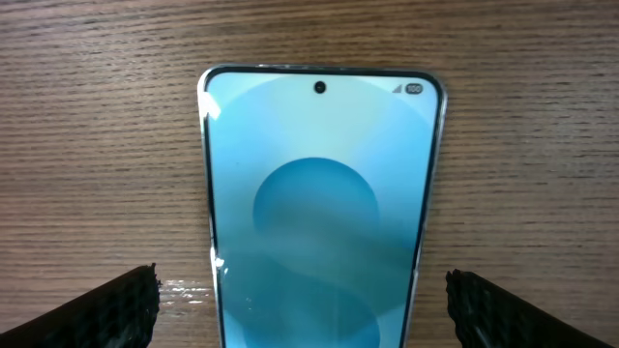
Q: Are you pointing at the phone located at column 321, row 134 closely enough that the miss is under 17 millimetres? Write 1 for yes and 0 for no.
A: 0
Q: How far forward must the end effector still travel before its fingertips come level with the phone located at column 321, row 134?
A: Looks like 21 millimetres.
